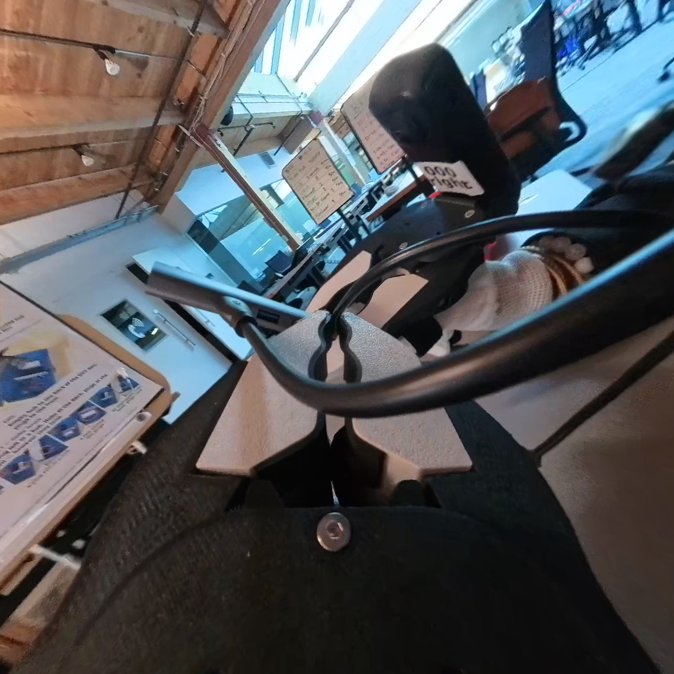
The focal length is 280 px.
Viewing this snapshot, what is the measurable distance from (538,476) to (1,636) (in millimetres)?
2877

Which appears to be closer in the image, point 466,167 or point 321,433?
point 321,433

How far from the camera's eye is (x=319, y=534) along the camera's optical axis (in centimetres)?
4.9

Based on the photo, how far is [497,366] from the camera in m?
0.039

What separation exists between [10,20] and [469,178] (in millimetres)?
3951

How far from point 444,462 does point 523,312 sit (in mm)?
174

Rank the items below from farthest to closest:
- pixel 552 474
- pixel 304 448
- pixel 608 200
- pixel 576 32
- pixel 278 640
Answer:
pixel 576 32
pixel 608 200
pixel 552 474
pixel 304 448
pixel 278 640

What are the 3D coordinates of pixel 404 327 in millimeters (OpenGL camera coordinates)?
(39, 5, -162)

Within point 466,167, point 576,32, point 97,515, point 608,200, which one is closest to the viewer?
point 466,167

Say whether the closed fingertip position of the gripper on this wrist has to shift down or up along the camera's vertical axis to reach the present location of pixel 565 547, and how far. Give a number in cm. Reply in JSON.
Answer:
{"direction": "down", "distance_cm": 4.7}

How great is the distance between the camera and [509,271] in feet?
0.635

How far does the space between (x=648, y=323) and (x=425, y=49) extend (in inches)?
5.80

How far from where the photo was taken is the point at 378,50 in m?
4.826

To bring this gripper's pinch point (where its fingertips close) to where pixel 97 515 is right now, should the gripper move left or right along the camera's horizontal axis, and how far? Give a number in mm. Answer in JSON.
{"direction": "left", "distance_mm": 1152}

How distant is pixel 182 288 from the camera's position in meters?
0.127

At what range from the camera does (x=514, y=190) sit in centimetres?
17.5

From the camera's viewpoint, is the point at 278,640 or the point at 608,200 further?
the point at 608,200

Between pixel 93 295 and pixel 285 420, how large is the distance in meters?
5.357

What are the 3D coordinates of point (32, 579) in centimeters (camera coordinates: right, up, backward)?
(-121.6, -96.7, -113.0)

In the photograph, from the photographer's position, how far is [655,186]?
0.518 feet

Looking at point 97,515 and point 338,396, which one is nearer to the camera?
point 338,396

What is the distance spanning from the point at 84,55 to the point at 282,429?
446.1 cm

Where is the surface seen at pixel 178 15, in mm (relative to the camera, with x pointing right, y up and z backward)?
(-1538, 3128, -2750)

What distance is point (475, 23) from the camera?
14.410 ft

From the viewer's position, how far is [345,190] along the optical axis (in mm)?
1440

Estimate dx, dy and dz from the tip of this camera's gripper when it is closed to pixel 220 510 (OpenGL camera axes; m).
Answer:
(-0.022, -0.044, 0.088)

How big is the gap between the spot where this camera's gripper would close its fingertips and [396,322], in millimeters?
36
